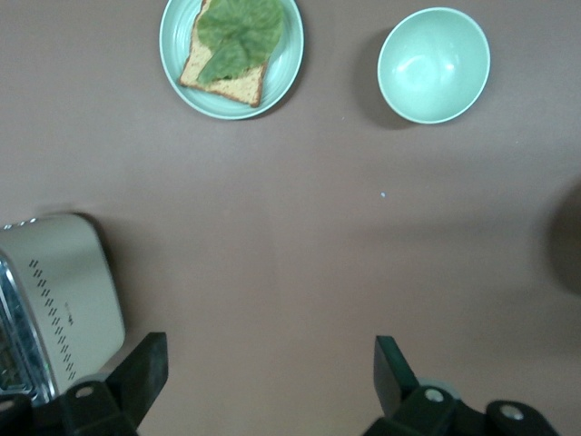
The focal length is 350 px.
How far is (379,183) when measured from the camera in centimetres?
51.8

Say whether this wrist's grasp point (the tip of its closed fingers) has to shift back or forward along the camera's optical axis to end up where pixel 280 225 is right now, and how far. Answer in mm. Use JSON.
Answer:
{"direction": "forward", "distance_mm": 379}

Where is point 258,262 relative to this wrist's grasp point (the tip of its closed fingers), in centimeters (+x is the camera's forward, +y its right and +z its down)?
(39.4, -4.5, 0.3)

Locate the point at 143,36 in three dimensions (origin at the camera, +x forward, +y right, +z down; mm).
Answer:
(503, -216, -267)

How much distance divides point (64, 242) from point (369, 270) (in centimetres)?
44.5

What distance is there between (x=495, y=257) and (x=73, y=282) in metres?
0.612

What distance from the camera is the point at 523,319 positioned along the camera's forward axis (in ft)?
1.771

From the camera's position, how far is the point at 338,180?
522 millimetres

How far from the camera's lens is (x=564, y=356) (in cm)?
54.6

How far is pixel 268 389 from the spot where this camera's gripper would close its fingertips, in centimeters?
49.5

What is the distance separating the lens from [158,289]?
58.4cm

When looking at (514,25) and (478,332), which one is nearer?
(514,25)

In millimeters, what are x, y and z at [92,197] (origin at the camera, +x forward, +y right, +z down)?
(561, -323, -39)

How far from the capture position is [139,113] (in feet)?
1.728

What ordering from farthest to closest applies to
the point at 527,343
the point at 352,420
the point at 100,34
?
the point at 352,420 → the point at 527,343 → the point at 100,34

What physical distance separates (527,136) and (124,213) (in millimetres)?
612

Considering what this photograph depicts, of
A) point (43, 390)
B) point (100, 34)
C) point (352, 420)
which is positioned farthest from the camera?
point (352, 420)

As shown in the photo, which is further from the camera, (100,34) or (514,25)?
(100,34)

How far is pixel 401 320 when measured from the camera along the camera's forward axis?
55.7cm

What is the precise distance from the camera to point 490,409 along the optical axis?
0.097 metres

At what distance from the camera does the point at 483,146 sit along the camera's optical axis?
0.495m

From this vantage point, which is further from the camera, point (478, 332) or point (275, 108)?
point (478, 332)

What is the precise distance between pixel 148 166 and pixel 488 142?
0.503 metres

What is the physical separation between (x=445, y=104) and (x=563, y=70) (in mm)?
165

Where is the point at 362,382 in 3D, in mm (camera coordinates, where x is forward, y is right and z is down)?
(585, 116, 269)

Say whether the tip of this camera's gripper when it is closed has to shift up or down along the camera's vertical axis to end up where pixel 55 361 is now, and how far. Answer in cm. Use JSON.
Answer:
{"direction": "down", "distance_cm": 11.4}

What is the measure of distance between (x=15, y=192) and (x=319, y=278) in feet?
1.680
